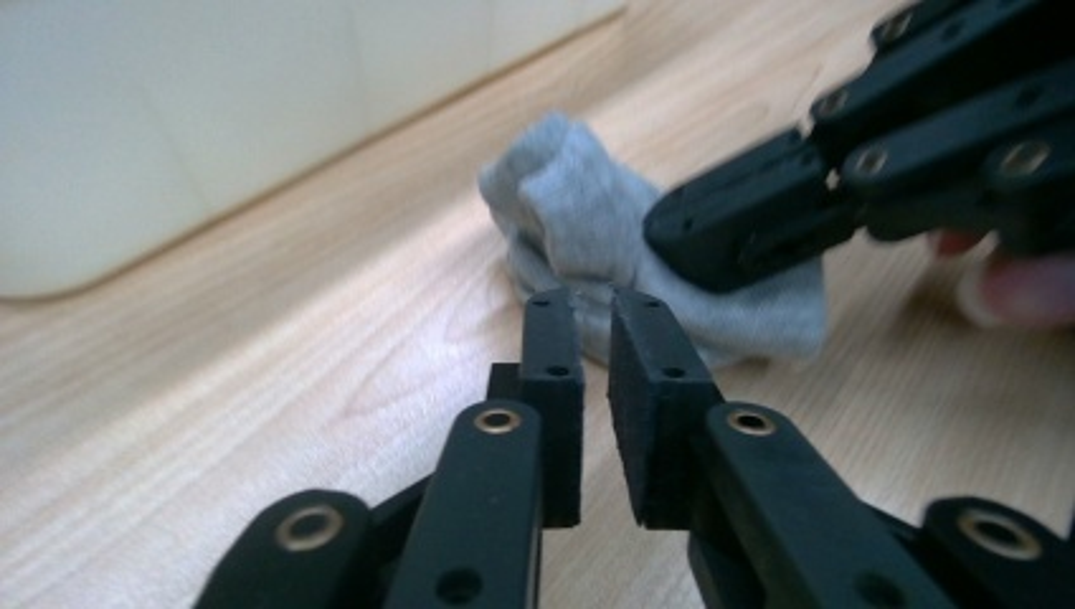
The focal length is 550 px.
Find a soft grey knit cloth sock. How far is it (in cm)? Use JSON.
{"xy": [569, 199], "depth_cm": 10.2}
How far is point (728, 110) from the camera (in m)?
0.222
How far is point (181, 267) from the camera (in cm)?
15.3
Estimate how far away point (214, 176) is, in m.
0.151
